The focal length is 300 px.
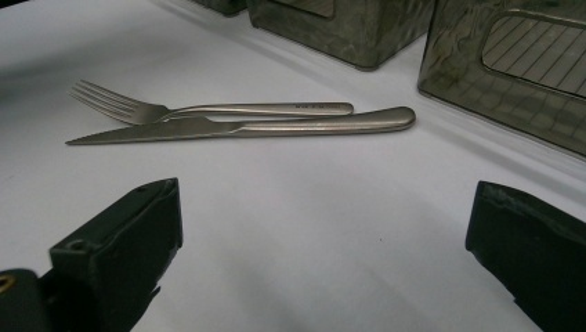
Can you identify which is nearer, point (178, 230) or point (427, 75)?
point (178, 230)

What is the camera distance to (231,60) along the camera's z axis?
0.26 meters

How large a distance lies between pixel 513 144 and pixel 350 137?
0.09 metres

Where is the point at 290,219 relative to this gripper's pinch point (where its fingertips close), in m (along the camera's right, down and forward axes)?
(-0.010, 0.019, 0.035)

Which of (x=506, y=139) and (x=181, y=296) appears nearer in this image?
(x=181, y=296)

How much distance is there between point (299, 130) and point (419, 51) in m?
0.13

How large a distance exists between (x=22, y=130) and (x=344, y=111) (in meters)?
0.24

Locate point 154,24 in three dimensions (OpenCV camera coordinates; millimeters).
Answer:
(-154, -158, 332)

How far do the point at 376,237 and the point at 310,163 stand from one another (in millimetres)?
56

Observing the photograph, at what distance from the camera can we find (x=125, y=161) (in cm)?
18.9

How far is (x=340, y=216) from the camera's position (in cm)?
14.6

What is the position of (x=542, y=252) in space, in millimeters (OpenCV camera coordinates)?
(51, 17, 60)

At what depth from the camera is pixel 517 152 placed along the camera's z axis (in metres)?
0.16

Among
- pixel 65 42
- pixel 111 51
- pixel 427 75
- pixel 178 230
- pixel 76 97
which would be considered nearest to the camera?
pixel 178 230

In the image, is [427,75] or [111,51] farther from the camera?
[111,51]

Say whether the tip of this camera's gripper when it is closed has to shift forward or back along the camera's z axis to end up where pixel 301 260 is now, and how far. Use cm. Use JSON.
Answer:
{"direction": "forward", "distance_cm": 2.0}

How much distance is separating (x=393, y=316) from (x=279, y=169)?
91 millimetres

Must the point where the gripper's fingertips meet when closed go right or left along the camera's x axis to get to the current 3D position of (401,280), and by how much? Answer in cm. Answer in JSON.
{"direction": "right", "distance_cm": 3.6}

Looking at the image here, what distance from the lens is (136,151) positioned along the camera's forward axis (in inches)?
7.63

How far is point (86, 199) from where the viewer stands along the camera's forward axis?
0.17 metres

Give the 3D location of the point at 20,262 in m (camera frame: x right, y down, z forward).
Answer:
(-0.136, 0.048, 0.149)

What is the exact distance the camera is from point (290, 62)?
0.25 m

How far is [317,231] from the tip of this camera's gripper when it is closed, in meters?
0.04

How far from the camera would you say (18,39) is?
1.123 ft

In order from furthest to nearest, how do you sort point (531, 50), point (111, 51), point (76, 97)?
point (111, 51)
point (76, 97)
point (531, 50)

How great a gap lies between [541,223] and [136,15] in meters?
0.42

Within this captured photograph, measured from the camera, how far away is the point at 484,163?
0.16 metres
